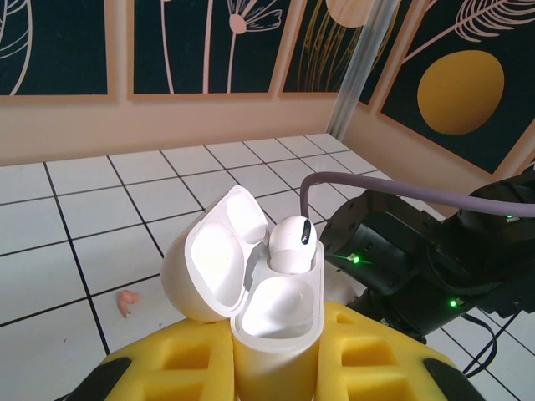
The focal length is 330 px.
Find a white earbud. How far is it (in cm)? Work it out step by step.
Location: (294, 237)
Endpoints: (269, 244), (316, 244)
Size in pixels = 316 - 269 = 47 px
Real size ≈ 1.5 cm
Depth = focal length · real size / size in pixels = 330 · 1.5 / 47 = 10.5 cm
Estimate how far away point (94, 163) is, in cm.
58.1
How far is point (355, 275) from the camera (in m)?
0.25
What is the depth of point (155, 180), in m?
0.58
